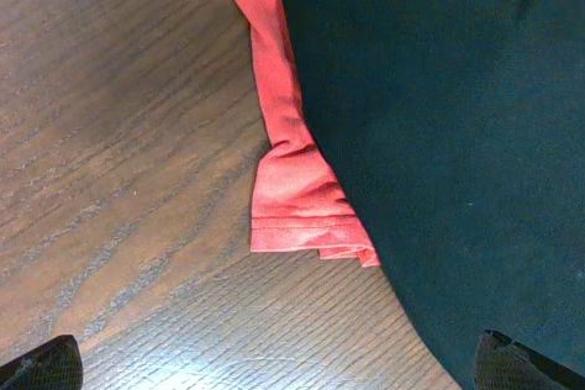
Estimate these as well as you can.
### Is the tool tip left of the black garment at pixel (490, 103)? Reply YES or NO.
YES

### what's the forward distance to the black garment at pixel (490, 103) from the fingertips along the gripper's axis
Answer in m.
0.18 metres

